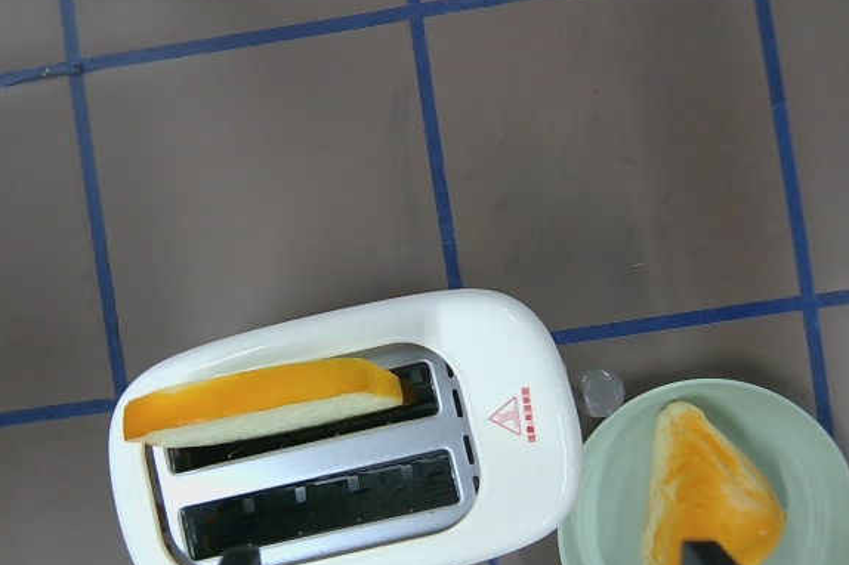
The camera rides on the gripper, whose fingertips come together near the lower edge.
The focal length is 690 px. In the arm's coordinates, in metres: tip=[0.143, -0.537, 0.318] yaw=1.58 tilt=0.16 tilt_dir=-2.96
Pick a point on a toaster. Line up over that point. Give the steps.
Toaster: pixel (444, 481)
Where the gripper would land: (453, 452)
Error right in the image ≈ -0.005 m
Error up in the image ≈ -0.019 m
Image right, in the arm's axes = (cos(yaw), sin(yaw)) = (cos(1.58), sin(1.58)) = (-0.009, 1.000)
Image up, in the arm's axes = (-sin(yaw), cos(yaw)) = (-1.000, -0.009)
Move = error right × image right + error up × image up = -0.005 × (-0.009, 1.000) + (-0.019) × (-1.000, -0.009) = (0.019, -0.005) m
New position = tip + move = (0.143, -0.537) + (0.019, -0.005) = (0.162, -0.542) m
Length of the move = √(0.019² + (-0.005)²) = 0.01965 m
Already lined up (within 0.02 m)? 0.01965 < 0.02, so yes
